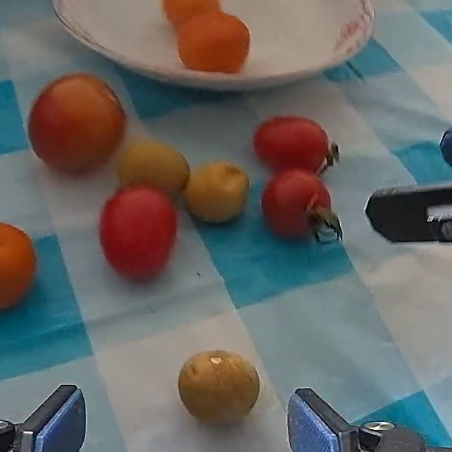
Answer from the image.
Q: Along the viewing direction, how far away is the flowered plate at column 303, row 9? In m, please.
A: 0.307 m
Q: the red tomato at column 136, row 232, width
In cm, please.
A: 2.8 cm
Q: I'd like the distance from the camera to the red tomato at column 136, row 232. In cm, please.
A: 19.9 cm
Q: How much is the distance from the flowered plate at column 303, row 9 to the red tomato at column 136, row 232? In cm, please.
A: 20.3 cm
